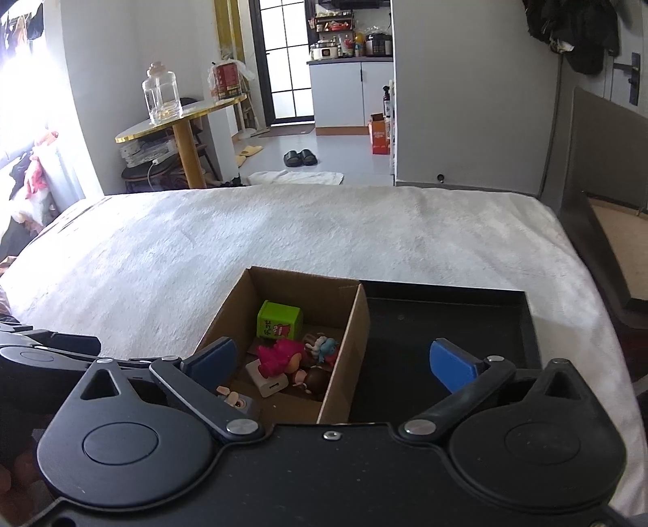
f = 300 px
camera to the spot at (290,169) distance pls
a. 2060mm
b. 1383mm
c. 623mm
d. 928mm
a. 2060mm
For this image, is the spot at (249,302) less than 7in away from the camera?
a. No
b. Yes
a. No
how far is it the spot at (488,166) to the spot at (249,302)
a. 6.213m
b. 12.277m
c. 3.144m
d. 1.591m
d. 1.591m
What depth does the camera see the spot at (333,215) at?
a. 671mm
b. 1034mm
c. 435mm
a. 671mm
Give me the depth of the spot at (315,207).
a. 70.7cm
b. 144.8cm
a. 70.7cm
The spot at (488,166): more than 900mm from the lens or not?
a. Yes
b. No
a. Yes
